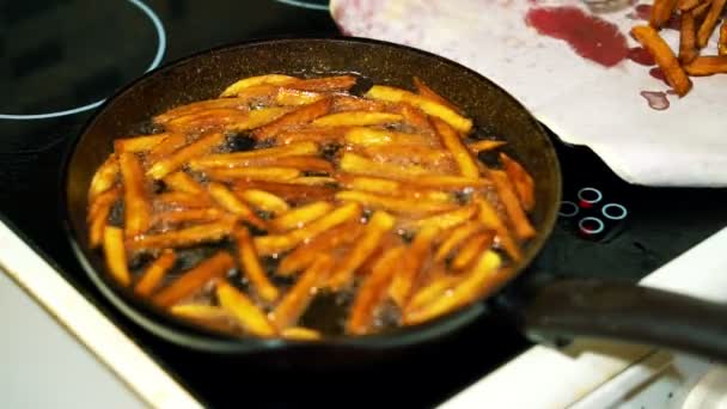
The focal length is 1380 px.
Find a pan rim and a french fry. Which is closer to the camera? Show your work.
Pan rim: pixel (267, 345), depth ≈ 68.0 cm
French fry: pixel (252, 156), depth ≈ 84.8 cm
Compare the depths: 68.0 < 84.8
Closer to the camera: pan rim
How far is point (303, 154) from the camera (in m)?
0.850
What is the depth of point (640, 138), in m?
0.937
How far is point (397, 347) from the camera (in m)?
0.699
